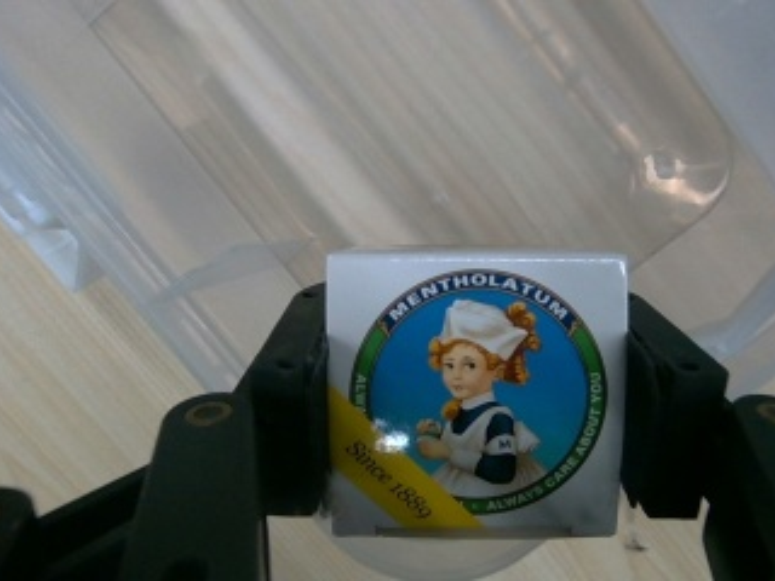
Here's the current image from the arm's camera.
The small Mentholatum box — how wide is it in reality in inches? 1.8
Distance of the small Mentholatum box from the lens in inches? 3.2
